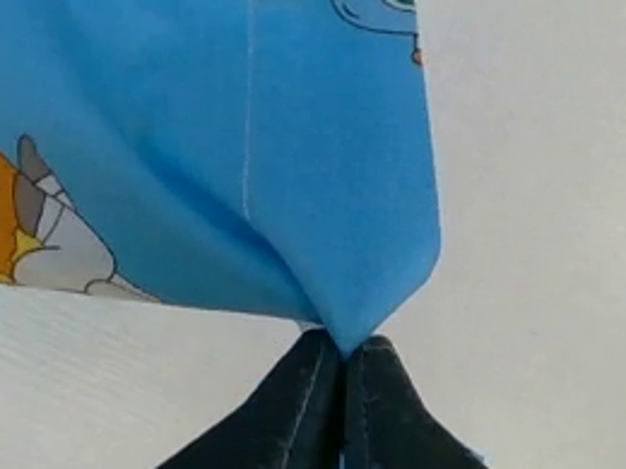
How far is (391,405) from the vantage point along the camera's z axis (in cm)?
10.6

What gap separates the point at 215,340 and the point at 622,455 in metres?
0.197

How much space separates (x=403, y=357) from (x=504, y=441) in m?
0.064

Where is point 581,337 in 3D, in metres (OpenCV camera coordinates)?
(0.118, 0.046, 0.407)

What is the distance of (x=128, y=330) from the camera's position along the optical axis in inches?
14.41

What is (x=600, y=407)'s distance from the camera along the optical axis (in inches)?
16.40

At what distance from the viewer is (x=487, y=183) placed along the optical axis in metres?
0.384

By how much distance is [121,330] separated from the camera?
1.200ft

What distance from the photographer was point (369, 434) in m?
0.098

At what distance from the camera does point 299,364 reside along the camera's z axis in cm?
12.4

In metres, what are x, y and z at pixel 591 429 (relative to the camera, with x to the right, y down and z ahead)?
(0.126, 0.088, 0.417)

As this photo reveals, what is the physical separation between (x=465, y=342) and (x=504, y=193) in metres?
0.065

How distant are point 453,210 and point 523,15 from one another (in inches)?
3.27

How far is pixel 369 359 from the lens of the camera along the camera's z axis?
4.96 inches

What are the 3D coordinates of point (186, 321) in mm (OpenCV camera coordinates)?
(-48, 34, 370)

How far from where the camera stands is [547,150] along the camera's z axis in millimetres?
386

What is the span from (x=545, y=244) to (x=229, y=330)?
137 millimetres
